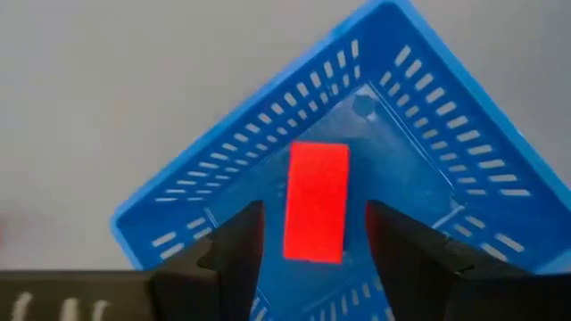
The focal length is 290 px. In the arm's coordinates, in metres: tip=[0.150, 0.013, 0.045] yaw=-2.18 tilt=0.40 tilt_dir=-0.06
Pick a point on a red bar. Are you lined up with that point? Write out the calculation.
Red bar: pixel (316, 202)
Going straight down, the gripper lands at: (321, 199)
Gap right in the image ≈ -0.002 m
Gap up in the image ≈ -0.002 m
Image right, in the arm's axes = (cos(yaw), sin(yaw)) = (cos(-2.18), sin(-2.18)) = (-0.572, -0.820)
Image up, in the arm's axes = (-sin(yaw), cos(yaw)) = (0.820, -0.572)
Move = gap right × image right + gap up × image up = -0.002 × (-0.572, -0.820) + (-0.002) × (0.820, -0.572) = (0.000, 0.003) m
New position = tip + move = (0.150, 0.013) + (0.000, 0.003) = (0.150, 0.016) m
Distance to move = √(0.000² + 0.003²) = 0.003 m
Lined up (within 0.02 m)? 0.003 < 0.02, so yes
